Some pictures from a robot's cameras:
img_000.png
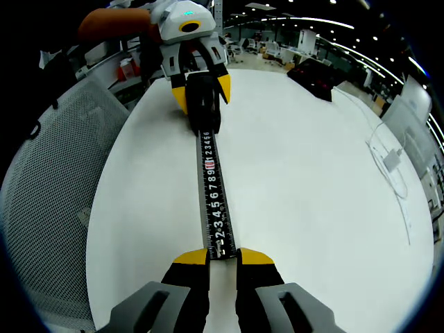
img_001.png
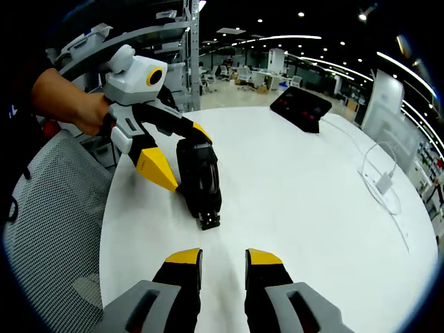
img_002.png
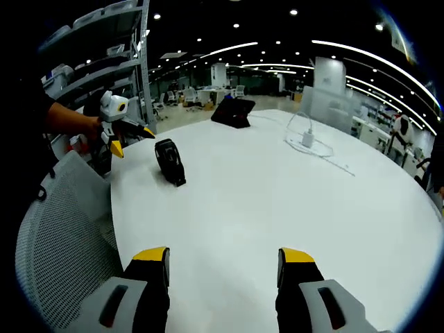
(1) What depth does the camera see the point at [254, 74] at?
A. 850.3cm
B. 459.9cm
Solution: B
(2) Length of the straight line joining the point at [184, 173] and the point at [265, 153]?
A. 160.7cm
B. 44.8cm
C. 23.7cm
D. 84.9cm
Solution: C
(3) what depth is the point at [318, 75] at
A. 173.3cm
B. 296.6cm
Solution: B
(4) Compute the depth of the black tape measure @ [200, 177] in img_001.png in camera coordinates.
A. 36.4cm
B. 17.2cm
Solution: B
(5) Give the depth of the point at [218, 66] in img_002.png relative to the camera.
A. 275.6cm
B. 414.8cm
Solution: B
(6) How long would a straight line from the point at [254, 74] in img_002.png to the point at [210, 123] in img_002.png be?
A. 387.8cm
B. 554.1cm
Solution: B
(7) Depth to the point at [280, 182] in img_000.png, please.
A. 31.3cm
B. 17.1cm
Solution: B
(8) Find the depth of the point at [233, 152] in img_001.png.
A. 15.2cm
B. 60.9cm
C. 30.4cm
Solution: C
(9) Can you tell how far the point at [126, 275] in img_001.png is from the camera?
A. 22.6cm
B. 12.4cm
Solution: B
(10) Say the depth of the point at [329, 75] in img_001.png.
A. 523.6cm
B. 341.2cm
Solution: B
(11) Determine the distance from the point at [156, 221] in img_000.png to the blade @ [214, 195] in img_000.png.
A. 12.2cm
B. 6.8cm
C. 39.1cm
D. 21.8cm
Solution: B
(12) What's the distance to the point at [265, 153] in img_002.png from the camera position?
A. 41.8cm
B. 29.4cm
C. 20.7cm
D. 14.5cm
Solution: A
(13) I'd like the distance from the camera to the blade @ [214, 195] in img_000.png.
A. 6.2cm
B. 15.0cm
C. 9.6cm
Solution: B
